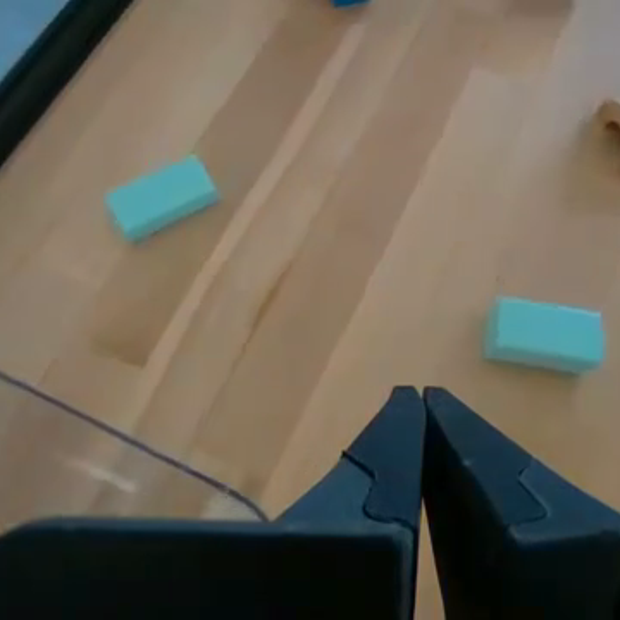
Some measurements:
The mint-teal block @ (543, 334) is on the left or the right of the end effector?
right
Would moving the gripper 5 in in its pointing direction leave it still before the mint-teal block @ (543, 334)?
yes
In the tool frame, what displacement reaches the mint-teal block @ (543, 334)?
3.4 in right / 2.4 in down / 7.7 in forward
